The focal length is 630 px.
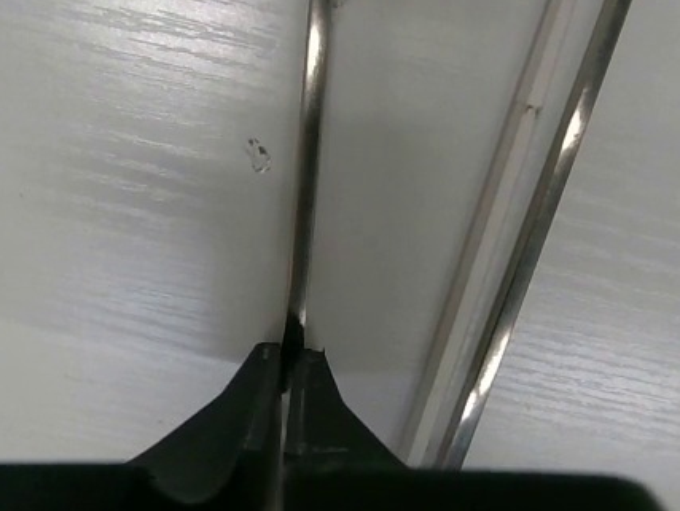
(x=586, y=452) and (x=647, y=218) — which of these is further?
(x=586, y=452)

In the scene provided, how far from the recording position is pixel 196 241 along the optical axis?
138 millimetres

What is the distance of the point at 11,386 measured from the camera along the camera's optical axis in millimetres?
150

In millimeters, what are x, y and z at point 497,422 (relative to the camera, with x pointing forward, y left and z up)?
(160, -40, -43)

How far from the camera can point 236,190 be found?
0.440ft

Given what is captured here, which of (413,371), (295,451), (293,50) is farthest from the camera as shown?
(413,371)

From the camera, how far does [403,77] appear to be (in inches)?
5.00

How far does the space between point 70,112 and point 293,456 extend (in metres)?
0.09

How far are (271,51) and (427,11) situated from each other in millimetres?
31

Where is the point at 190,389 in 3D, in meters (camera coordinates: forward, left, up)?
(0.152, 0.037, -0.033)

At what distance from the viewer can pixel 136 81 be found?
125mm

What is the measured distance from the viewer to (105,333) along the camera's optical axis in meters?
0.14

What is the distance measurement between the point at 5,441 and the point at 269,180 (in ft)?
0.33

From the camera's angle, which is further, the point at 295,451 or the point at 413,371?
the point at 413,371

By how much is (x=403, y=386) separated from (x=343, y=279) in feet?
0.11

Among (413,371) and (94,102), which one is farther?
(413,371)

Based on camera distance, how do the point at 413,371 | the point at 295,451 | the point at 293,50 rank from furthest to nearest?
1. the point at 413,371
2. the point at 293,50
3. the point at 295,451

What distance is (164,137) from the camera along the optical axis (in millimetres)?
129

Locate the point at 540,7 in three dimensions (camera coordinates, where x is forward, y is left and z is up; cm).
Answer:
(12.3, -3.8, 4.7)

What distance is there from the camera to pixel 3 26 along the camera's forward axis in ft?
0.39

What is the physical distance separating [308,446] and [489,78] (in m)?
0.08

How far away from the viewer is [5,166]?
0.13 m

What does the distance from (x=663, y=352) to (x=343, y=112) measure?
0.319 feet
